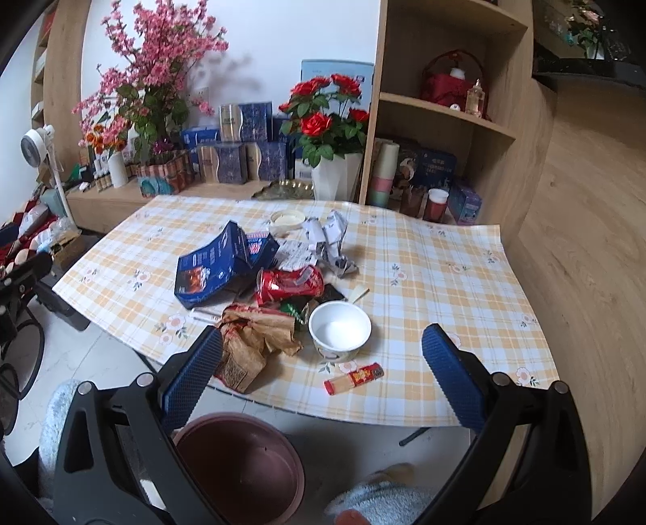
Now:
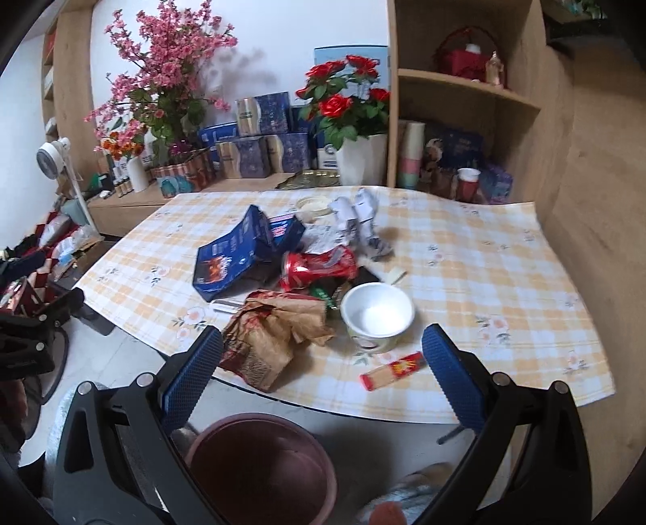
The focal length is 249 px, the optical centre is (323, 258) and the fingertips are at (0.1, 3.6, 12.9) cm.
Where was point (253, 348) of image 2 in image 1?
[231, 356]
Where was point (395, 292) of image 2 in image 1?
[355, 310]
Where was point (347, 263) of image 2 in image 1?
[315, 283]
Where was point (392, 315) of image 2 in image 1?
[352, 331]
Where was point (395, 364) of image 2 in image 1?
[354, 373]
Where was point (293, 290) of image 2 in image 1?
[266, 303]
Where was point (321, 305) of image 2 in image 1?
[291, 320]
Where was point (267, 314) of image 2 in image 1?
[243, 325]
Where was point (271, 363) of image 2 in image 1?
[247, 369]
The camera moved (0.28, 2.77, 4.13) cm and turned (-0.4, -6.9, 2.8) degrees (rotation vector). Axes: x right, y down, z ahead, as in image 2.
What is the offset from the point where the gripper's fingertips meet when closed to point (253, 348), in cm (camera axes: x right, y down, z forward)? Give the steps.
Match in image 1: (231, 356)
Lens distortion: too large to triangulate
Estimated depth ≈ 26.3 cm
Right of the camera ≈ -8.0 cm
Down from the camera ≈ 10.2 cm
Offset = (right, down, depth) - fingertips = (-8.0, 10.2, 26.3) - (0.1, 3.6, 12.9) = (-8.1, 6.6, 13.4) cm
Is that point where the fingertips would close? no
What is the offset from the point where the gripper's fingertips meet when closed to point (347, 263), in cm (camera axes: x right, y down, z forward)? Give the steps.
Match in image 1: (315, 283)
Lens distortion: small
With the camera's turn undone = (315, 283) rotated by (0.4, 6.9, -2.8) degrees = (346, 281)
Disparity in y = 281 - 263 = 18 px
Pixels from centre = 281 - 258 = 23 px
Depth = (focal length · move down - pixels from centre · move ahead) / disparity = (249 · 2.77 - 23 · 4.13) / 18 = (689.73 - 94.99) / 18 = 594.74 / 18 = 33.0 cm
Right of the camera = (x - centre x) · depth / focal length = (347 - 323) · 33.0 / 249 = 3.2 cm
Down from the camera = (y - centre y) · depth / focal length = (263 - 258) · 33.0 / 249 = 0.7 cm
Offset = (right, down, depth) - fingertips = (3.2, 0.7, 33.0) - (0.1, 3.6, 12.9) = (3.1, -2.9, 20.1) cm
Is that point where the fingertips would close? no
